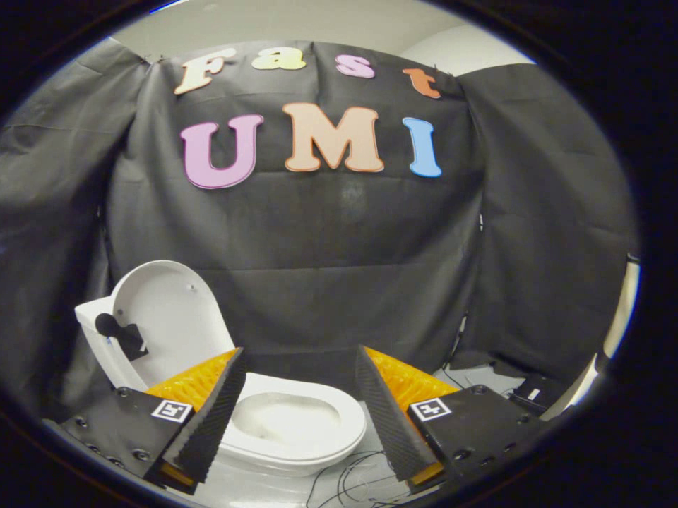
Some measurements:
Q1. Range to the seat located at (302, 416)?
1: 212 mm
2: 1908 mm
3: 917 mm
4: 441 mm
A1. 4

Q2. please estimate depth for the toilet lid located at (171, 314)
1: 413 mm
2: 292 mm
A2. 1

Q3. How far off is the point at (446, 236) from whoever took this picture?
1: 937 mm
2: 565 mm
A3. 1

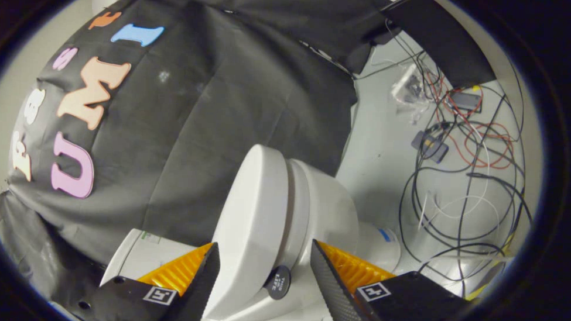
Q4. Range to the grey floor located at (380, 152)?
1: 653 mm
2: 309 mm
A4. 1

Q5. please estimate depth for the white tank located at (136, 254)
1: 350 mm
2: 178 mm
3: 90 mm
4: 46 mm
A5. 1

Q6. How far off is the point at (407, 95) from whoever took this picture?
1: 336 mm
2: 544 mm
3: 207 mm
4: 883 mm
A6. 2

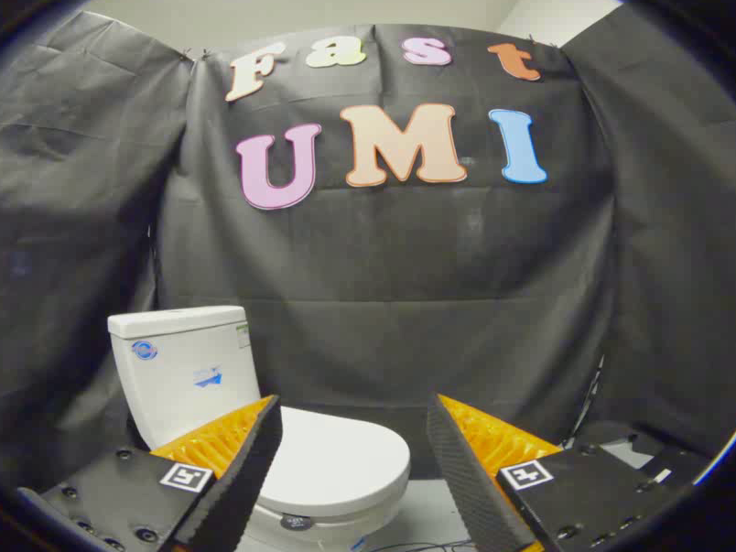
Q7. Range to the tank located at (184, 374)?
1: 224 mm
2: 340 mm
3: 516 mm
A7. 3

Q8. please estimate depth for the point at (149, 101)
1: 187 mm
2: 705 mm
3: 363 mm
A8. 2

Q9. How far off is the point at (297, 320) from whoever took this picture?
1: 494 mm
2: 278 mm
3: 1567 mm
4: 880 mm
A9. 4

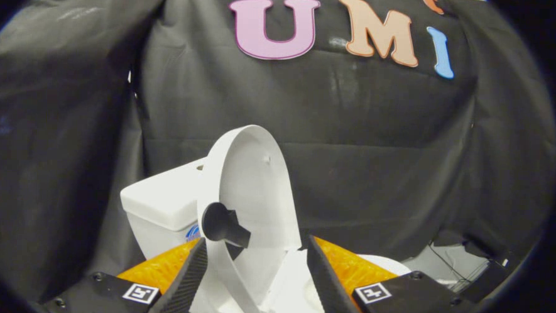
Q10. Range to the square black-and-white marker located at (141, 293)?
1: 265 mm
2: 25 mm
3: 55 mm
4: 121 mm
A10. 3

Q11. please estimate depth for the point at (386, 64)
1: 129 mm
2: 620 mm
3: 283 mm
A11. 2

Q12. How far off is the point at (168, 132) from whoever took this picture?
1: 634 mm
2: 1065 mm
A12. 1

